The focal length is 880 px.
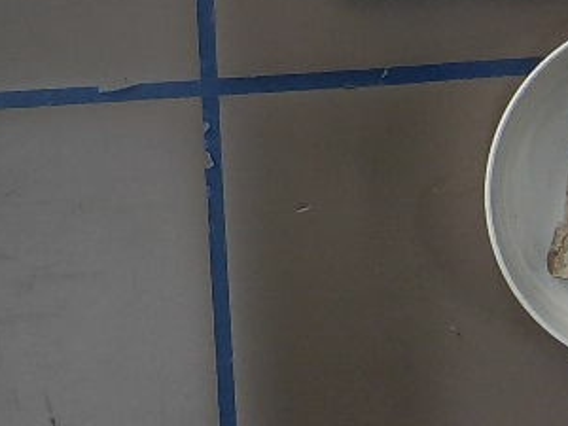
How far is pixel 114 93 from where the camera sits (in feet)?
1.636

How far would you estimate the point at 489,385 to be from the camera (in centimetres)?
53.7

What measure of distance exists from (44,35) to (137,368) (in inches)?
7.99

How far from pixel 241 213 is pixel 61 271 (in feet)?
0.365

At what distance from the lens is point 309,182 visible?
0.514 m

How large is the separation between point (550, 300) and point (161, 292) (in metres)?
0.220

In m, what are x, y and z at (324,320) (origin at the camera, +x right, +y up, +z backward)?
(0.023, -0.062, -0.525)

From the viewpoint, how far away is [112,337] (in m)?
0.516

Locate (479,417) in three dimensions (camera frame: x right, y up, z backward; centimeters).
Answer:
(11.2, -11.8, -53.9)

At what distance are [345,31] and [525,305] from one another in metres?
0.181

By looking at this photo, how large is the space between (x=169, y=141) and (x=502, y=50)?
7.76 inches

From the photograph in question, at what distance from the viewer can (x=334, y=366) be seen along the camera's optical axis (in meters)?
0.529

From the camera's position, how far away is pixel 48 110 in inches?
19.55

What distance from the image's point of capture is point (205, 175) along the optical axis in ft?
1.669

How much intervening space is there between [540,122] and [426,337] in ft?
0.458

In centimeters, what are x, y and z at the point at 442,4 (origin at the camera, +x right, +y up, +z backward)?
(9.0, 11.9, -50.7)

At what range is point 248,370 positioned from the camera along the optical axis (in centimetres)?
52.5

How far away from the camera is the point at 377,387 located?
0.532m
